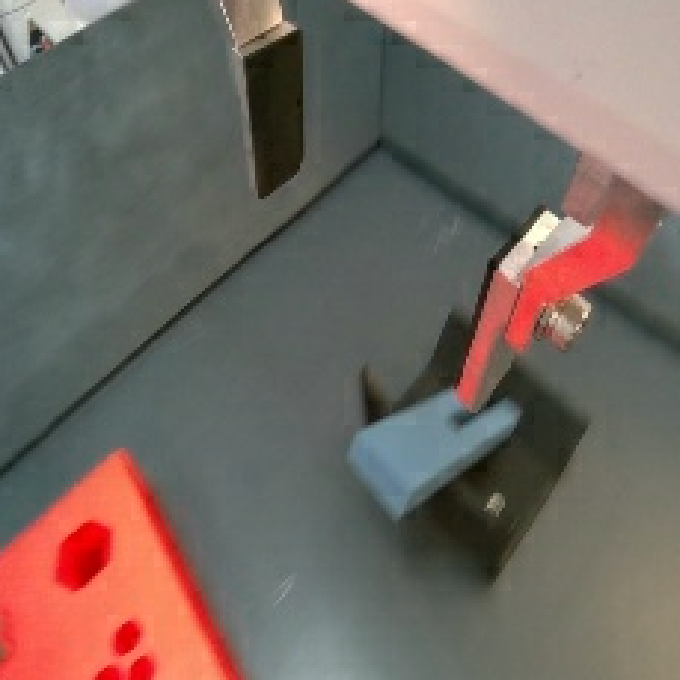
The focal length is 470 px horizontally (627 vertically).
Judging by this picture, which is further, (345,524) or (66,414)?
(66,414)

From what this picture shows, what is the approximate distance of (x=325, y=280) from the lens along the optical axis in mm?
465

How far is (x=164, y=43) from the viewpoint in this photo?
0.449 metres

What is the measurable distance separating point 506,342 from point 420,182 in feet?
1.418

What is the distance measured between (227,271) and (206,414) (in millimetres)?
125

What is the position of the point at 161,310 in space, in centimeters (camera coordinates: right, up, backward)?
(-17.3, 2.2, -45.0)

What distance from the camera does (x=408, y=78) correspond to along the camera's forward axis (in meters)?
0.532

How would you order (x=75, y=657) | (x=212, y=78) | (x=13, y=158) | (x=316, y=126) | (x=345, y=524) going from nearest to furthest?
(x=75, y=657), (x=345, y=524), (x=13, y=158), (x=212, y=78), (x=316, y=126)

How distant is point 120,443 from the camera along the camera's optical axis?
0.398 meters

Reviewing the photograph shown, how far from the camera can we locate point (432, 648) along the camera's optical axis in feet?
0.972

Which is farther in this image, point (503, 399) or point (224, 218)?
point (224, 218)

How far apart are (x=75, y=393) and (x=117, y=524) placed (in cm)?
15.4

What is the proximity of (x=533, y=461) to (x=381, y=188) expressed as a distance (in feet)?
0.929

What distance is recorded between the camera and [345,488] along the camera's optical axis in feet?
1.170

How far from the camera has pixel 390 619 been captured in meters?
0.308

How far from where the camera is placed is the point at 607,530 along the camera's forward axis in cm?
32.0

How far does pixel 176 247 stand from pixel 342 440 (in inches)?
8.73

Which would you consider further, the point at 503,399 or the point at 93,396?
the point at 93,396

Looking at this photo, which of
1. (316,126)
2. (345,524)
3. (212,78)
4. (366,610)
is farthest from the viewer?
(316,126)

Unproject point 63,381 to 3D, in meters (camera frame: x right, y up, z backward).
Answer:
(-0.249, -0.028, -0.414)

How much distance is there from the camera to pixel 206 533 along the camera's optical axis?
35.1cm

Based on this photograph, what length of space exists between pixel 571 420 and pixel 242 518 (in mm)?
248

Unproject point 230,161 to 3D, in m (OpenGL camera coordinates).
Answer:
(-0.112, 0.136, -0.476)
